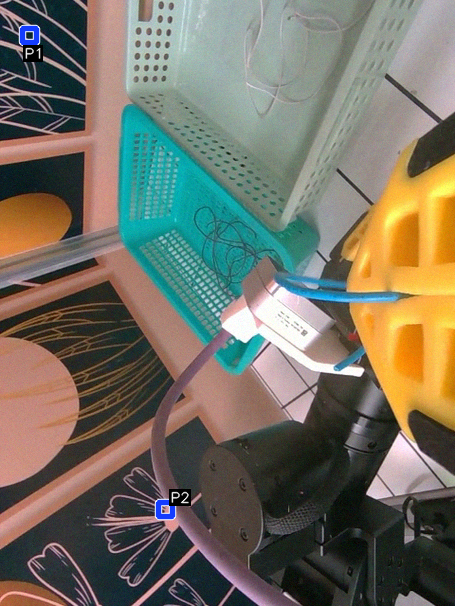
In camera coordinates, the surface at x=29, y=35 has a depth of 46.0 centimetres.
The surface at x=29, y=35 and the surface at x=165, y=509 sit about 71.3 centimetres from each other.
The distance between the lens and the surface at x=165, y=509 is 62.5 centimetres.
